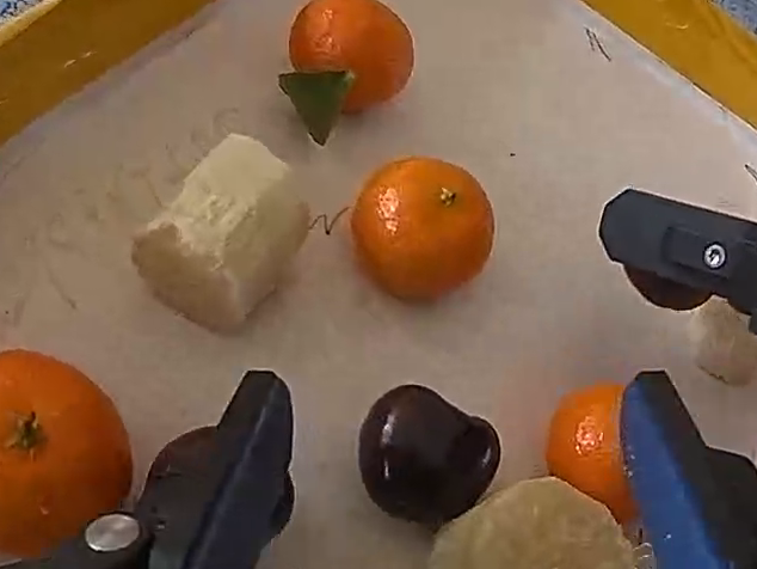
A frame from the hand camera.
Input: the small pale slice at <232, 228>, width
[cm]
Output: 4
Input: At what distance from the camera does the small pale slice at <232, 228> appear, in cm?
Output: 14
